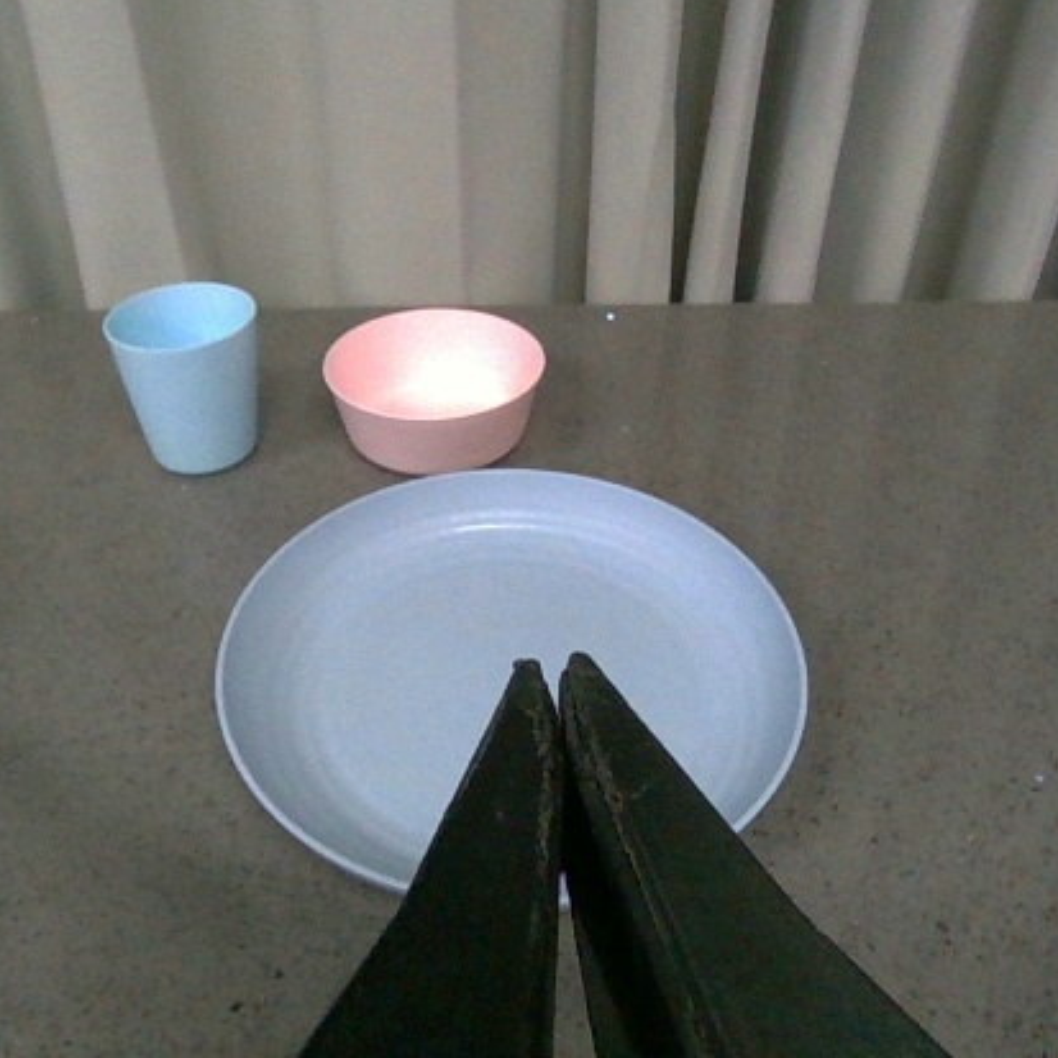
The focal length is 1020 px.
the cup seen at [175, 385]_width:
0.066 meters
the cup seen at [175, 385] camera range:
0.504 meters
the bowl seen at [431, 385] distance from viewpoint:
0.600 meters
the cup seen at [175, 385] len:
0.101 meters
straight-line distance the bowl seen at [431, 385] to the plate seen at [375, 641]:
0.207 meters
